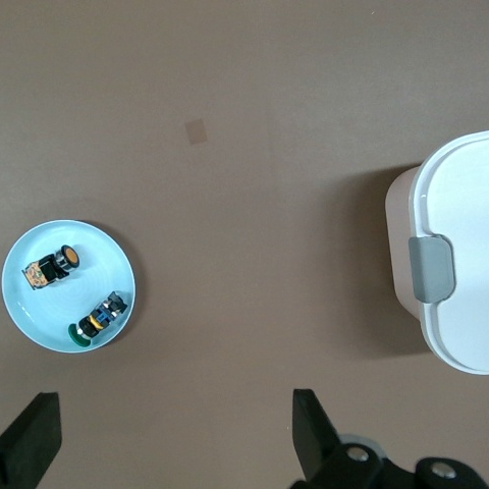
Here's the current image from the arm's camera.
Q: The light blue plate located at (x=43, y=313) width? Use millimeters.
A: 184 mm.
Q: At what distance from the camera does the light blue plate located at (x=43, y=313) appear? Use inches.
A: 22 in.
